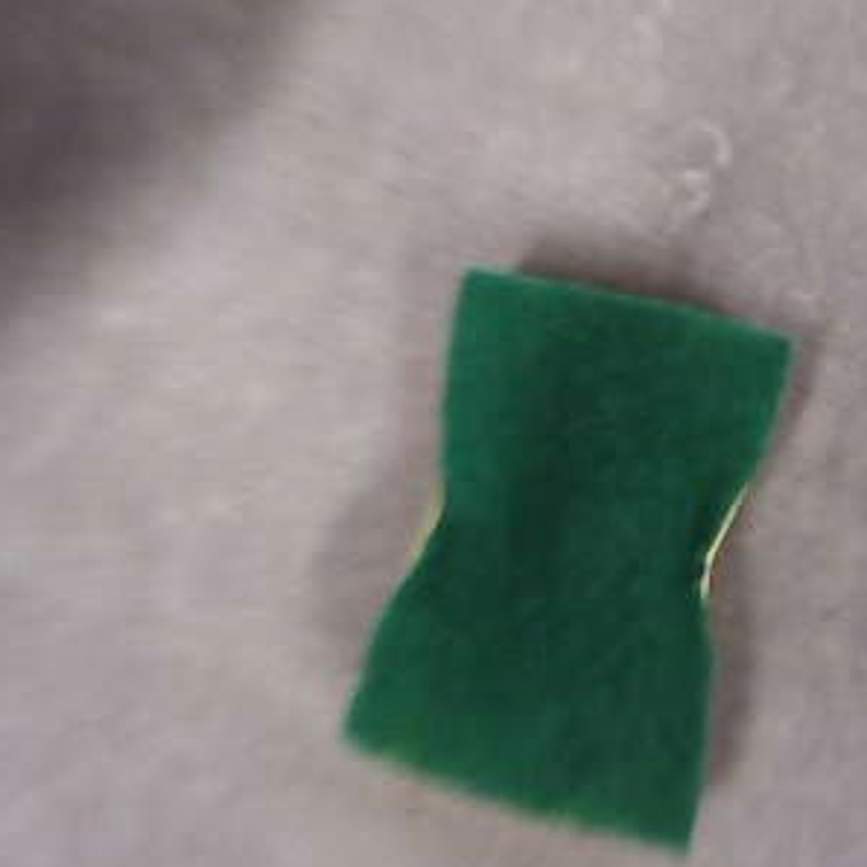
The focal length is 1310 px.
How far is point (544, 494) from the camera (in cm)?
26.1
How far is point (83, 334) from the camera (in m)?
0.304
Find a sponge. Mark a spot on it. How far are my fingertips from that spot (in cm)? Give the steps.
Where the fingertips would meet: at (427, 591), depth ~ 13.4 cm
Sponge: at (538, 661), depth ~ 24.9 cm
Ahead = object depth - fingertip depth = 24.9 - 13.4 = 11.5 cm
Right of the fingertips ~ 2.1 cm
Down from the fingertips ~ 3.5 cm
Straight-line distance = sqrt(ahead**2 + right**2 + down**2) = sqrt(11.5**2 + 2.1**2 + 3.5**2) = 12.2 cm
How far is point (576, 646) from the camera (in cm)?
24.9
